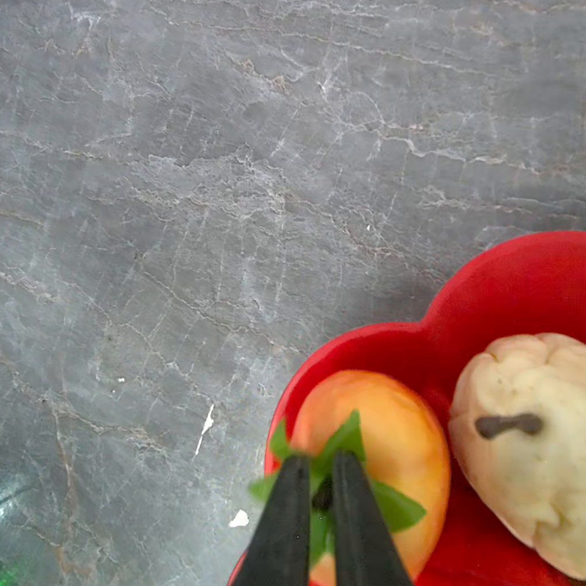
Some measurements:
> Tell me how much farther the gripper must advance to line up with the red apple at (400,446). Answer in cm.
1.0 centimetres
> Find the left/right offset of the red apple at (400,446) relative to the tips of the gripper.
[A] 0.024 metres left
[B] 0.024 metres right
[B] 0.024 metres right
